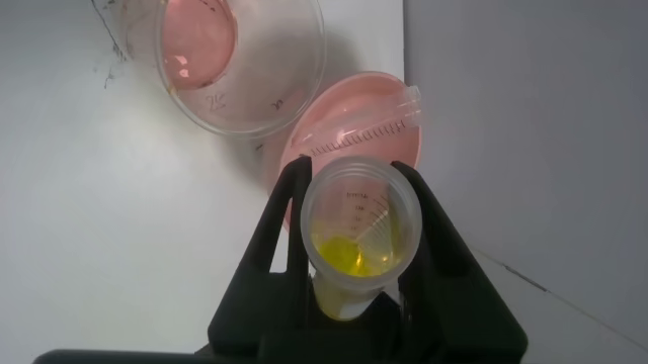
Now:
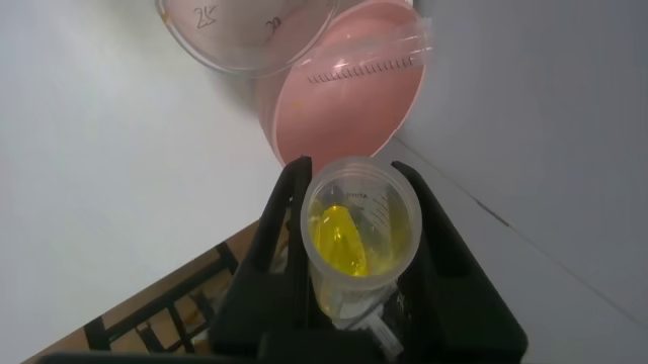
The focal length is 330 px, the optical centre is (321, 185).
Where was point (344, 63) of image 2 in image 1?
[344, 133]
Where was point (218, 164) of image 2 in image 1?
[230, 237]
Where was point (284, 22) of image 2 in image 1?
[284, 102]
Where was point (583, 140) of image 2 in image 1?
[593, 184]
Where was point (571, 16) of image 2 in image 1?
[546, 73]
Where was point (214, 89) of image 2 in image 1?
[225, 165]
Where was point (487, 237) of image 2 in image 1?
[521, 304]
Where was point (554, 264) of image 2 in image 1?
[605, 329]
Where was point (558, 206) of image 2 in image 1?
[588, 259]
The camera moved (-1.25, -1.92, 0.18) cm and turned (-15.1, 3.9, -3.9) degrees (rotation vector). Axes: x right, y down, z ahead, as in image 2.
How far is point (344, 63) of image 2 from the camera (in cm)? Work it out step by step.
In image 1: (344, 133)
Lens distortion: small
Without the rotation = (344, 133) rotated by (15.1, -3.9, 3.9) degrees = (329, 39)
Disparity in y = 39 − 63 = -24 px
Pixels from centre = 39 − 185 = -146 px
Depth = (focal length × move down − pixels from centre × move ahead) / disparity = (330 × (-1.92) − (-146) × 0.18) / (-24) = (-633.6 − (-26.28)) / (-24) = -607.32 / (-24) = 25.3 cm
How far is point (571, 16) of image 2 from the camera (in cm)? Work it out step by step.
In image 1: (546, 73)
Lens distortion: small
Without the rotation = (546, 73) rotated by (15.1, -3.9, 3.9) degrees = (551, -11)
Disparity in y = -11 − 16 = -27 px
Pixels from centre = -11 − 185 = -196 px
Depth = (focal length × move down − pixels from centre × move ahead) / disparity = (330 × (-1.92) − (-196) × 0.18) / (-27) = (-633.6 − (-35.28)) / (-27) = -598.32 / (-27) = 22.2 cm
